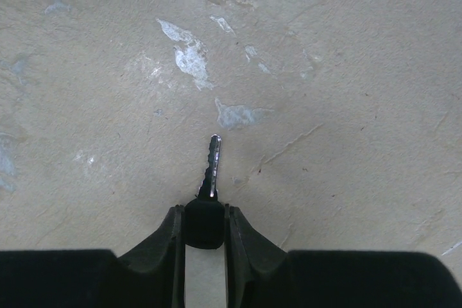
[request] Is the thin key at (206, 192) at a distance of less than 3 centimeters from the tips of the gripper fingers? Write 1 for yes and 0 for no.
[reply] 1
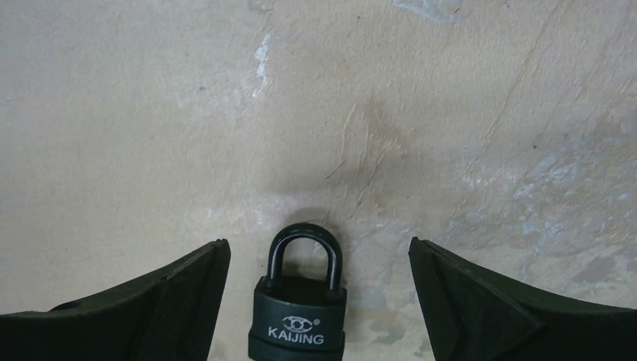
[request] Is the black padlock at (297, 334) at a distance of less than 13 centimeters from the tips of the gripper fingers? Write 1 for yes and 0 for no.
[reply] 1
